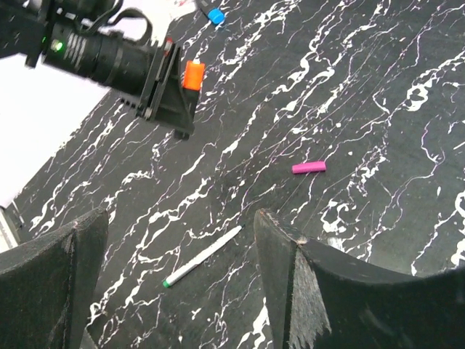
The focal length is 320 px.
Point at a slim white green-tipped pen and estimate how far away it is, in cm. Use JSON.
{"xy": [183, 270], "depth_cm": 41.8}
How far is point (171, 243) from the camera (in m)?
0.457
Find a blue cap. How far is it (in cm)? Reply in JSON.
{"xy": [215, 14], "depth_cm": 66.3}
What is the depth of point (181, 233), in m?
0.458
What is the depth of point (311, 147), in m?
0.431
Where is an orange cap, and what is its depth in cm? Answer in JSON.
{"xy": [194, 69], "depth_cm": 39.9}
